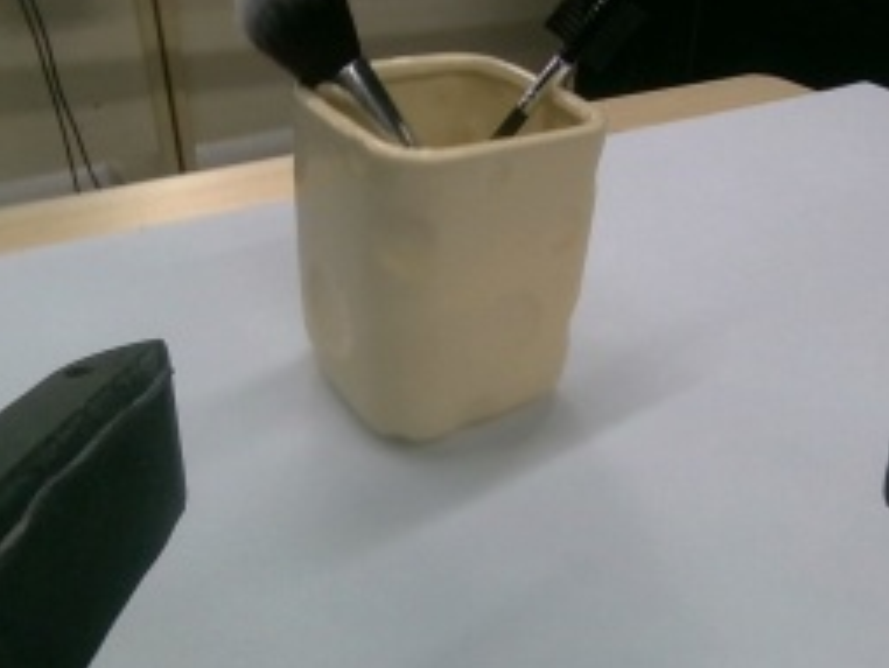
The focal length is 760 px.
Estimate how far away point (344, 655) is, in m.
0.200
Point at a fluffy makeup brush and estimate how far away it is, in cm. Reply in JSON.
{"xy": [313, 33], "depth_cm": 22.2}
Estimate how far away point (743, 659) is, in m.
0.206
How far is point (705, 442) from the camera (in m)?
0.275
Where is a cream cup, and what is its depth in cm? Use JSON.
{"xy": [449, 257], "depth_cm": 21.7}
